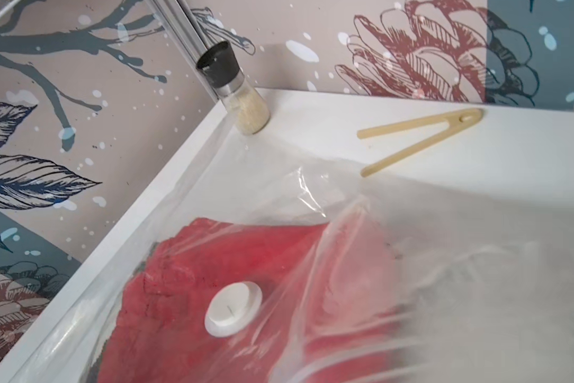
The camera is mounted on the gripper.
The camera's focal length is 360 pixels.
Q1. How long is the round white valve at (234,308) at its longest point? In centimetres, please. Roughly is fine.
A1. 6 centimeters

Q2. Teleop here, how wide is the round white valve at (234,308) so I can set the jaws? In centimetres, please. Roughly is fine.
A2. 4 centimeters

